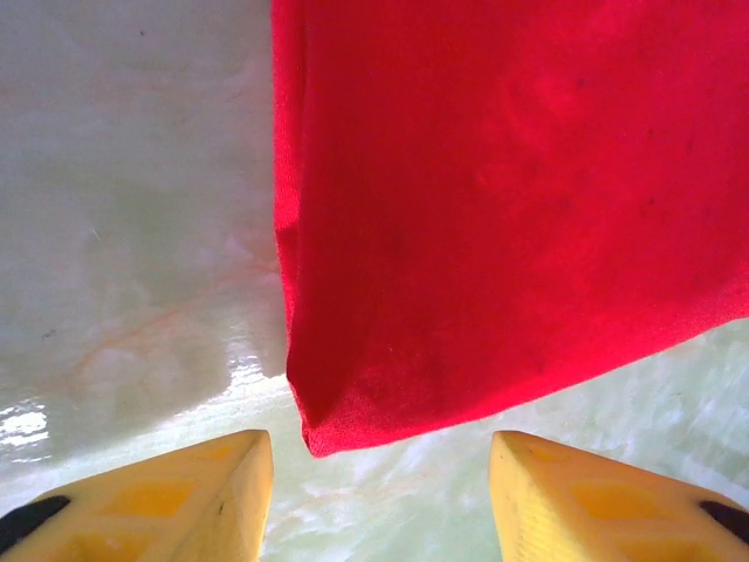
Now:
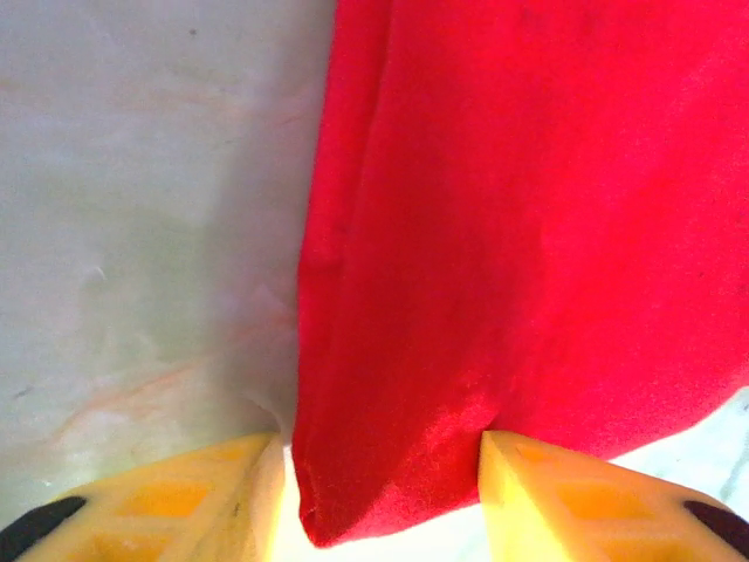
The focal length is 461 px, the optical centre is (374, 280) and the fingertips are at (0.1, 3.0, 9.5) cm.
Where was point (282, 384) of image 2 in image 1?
[262, 323]
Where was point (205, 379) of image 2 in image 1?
[194, 320]
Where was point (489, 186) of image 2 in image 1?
[413, 138]
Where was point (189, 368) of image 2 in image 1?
[179, 311]
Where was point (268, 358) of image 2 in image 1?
[246, 301]
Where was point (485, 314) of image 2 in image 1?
[432, 251]
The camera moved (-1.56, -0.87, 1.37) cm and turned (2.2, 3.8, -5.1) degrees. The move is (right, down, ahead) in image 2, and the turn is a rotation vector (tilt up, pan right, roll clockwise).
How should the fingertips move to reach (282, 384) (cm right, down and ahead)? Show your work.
Same point in image 1: (262, 323)
Lens distortion: small
With the camera's turn undone = (262, 323) rotated by (-2.2, -3.8, 5.1) degrees = (224, 330)
Shift in x = 224 - 282 = -58 px
Pixels from centre = 224 - 374 = -150 px
Depth = (focal length * move right - pixels from centre * move ahead) / shift = (461 * (-1.56) - (-150) * 1.37) / (-58) = (-719.16 - (-205.5)) / (-58) = -513.66 / (-58) = 8.9 cm
Right of the camera = (x - centre x) * depth / focal length = (282 - 374) * 8.9 / 461 = -1.8 cm
Down from the camera = (y - centre y) * depth / focal length = (384 - 280) * 8.9 / 461 = 2.0 cm
From the fingertips = (right, down, depth) - fingertips = (-1.8, 2.0, 8.9) - (0.1, 3.0, 9.5) = (-1.9, -1.0, -0.6) cm
Between the fingers? maybe
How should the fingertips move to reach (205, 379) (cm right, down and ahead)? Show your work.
Same point in image 1: (194, 320)
Lens distortion: small
With the camera's turn undone = (194, 320) rotated by (-2.2, -3.8, 5.1) degrees = (153, 321)
Shift in y = 321 - 379 = -58 px
Pixels from centre = 321 - 280 = 41 px
Depth = (focal length * move down - pixels from centre * move ahead) / shift = (461 * (-0.87) - 41 * 1.37) / (-58) = (-401.07 - 56.17) / (-58) = -457.24 / (-58) = 7.9 cm
Right of the camera = (x - centre x) * depth / focal length = (205 - 374) * 7.9 / 461 = -2.9 cm
Down from the camera = (y - centre y) * depth / focal length = (379 - 280) * 7.9 / 461 = 1.7 cm
From the fingertips = (right, down, depth) - fingertips = (-2.9, 1.7, 7.9) - (0.1, 3.0, 9.5) = (-3.0, -1.3, -1.6) cm
Between the fingers? no
